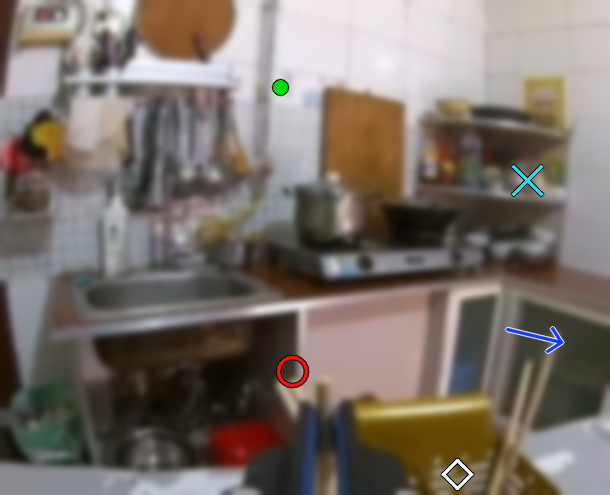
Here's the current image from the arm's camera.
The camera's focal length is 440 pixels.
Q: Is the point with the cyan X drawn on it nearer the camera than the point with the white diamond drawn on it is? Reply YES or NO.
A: NO.
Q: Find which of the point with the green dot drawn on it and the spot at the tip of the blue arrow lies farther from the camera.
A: The point with the green dot drawn on it.
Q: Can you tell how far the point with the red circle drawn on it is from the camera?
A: 3.9 feet.
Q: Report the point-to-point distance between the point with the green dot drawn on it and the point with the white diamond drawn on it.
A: 5.2 feet.
